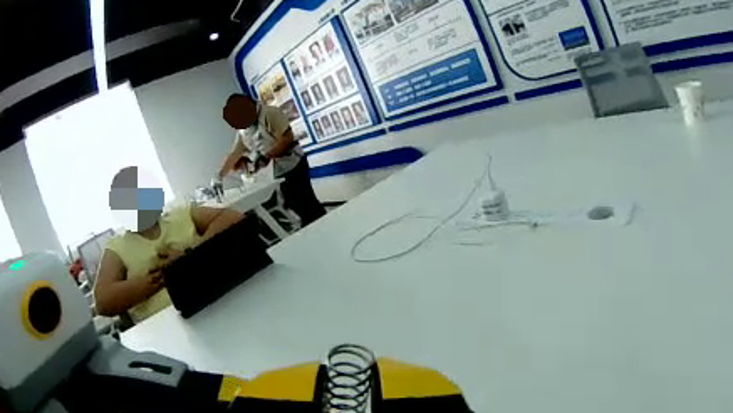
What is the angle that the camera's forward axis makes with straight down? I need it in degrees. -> approx. 76 degrees
